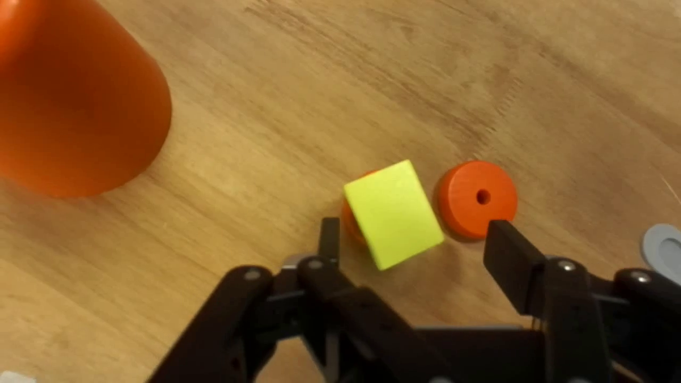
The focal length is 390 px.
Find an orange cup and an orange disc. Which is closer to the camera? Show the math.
Orange cup: pixel (86, 108), depth ≈ 12.0 cm
Orange disc: pixel (479, 194), depth ≈ 18.7 cm
Comparison: 12.0 < 18.7
Closer: orange cup
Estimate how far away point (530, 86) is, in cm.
20.7
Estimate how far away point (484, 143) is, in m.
0.198
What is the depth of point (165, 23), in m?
0.180
